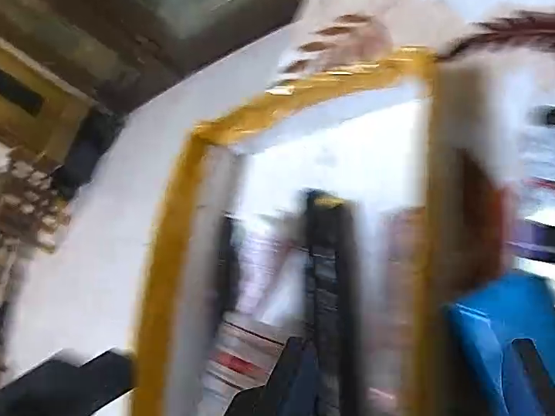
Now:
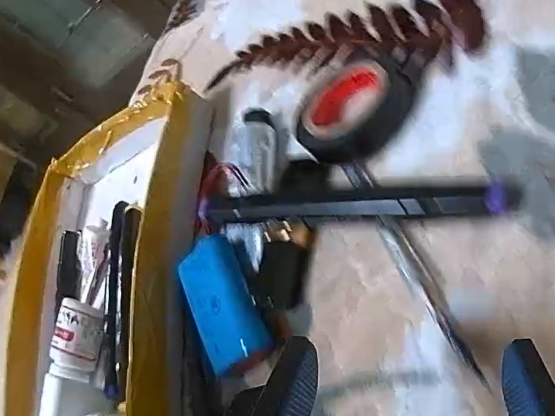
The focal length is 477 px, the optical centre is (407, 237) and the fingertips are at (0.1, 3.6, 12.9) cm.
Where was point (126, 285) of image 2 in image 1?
[345, 303]
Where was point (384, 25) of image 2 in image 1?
out of view
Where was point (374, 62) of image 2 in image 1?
out of view
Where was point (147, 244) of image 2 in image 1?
[413, 261]
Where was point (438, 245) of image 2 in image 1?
out of view
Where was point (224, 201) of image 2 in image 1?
out of view
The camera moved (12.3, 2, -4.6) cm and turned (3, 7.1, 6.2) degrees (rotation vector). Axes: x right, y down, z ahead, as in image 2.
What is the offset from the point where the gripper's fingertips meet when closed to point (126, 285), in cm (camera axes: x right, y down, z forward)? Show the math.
Match in image 1: (345, 303)
Lens distortion: too large to triangulate
Depth ≈ 26.0 cm
Right of the camera ≈ -17.6 cm
Down from the camera ≈ 3.0 cm
From the fingertips = (right, down, depth) - fingertips = (-17.6, 3.0, 26.0) - (0.1, 3.6, 12.9) = (-17.7, -0.6, 13.1) cm
Between the fingers? no
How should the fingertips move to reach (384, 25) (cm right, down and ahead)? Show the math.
Match in image 1: out of view, so can't triangulate
Depth ≈ 24.5 cm
Right of the camera ≈ -1.2 cm
Down from the camera ≈ -11.8 cm
From the fingertips = (right, down, depth) - fingertips = (-1.2, -11.8, 24.5) - (0.1, 3.6, 12.9) = (-1.3, -15.4, 11.6) cm
Between the fingers? no
